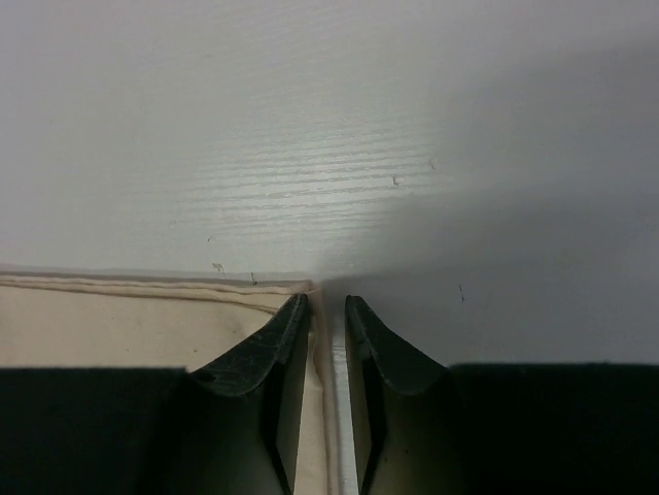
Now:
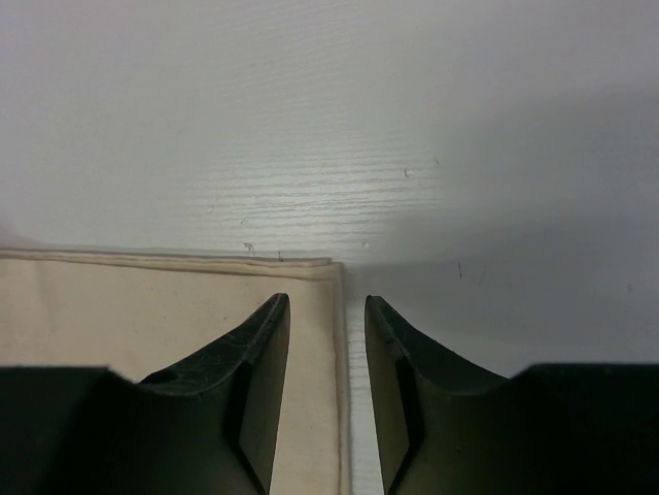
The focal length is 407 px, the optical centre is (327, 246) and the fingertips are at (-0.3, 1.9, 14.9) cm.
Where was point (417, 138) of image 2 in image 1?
[407, 138]
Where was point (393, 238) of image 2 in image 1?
[381, 254]
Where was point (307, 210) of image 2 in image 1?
[281, 225]
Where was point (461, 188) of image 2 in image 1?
[460, 196]
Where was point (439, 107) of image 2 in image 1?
[431, 100]
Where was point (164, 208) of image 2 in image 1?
[121, 225]
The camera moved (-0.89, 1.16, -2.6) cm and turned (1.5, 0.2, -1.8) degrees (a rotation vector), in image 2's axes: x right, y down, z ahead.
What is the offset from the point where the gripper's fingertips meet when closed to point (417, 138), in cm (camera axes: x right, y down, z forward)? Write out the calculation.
In image 1: (407, 138)
Lens distortion: small
Without the rotation = (407, 138) rotated by (-1.5, -0.2, 1.8) degrees = (408, 152)
Shift in y = 152 - 138 = 14 px
Pixels from centre = 152 - 246 = -94 px
Depth = (focal length · move down - pixels from centre · move ahead) / shift = (407 · 1.16 - (-94) · (-2.6)) / 14 = (472.12 - 244.4) / 14 = 227.72 / 14 = 16.3 cm
Right of the camera = (x - centre x) · depth / focal length = (417 - 327) · 16.3 / 407 = 3.6 cm
Down from the camera = (y - centre y) · depth / focal length = (138 - 246) · 16.3 / 407 = -4.3 cm
Offset = (right, down, depth) - fingertips = (3.6, -4.3, 16.3) - (-0.3, 1.9, 14.9) = (3.9, -6.2, 1.4) cm
Would closing now pinch that exact spot? no
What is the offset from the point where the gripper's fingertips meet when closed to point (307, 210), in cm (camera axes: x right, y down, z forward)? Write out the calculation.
In image 1: (281, 225)
Lens distortion: small
Without the rotation = (281, 225) rotated by (-1.5, -0.2, 1.8) degrees = (280, 234)
Shift in x = 280 - 307 = -27 px
Pixels from centre = 280 - 327 = -47 px
Depth = (focal length · move right - pixels from centre · move ahead) / shift = (407 · (-0.89) - (-47) · (-2.6)) / (-27) = (-362.23 - 122.2) / (-27) = -484.43 / (-27) = 17.9 cm
Right of the camera = (x - centre x) · depth / focal length = (307 - 327) · 17.9 / 407 = -0.9 cm
Down from the camera = (y - centre y) · depth / focal length = (210 - 246) · 17.9 / 407 = -1.6 cm
Offset = (right, down, depth) - fingertips = (-0.9, -1.6, 17.9) - (-0.3, 1.9, 14.9) = (-0.6, -3.5, 3.0) cm
Would closing now pinch that exact spot? no
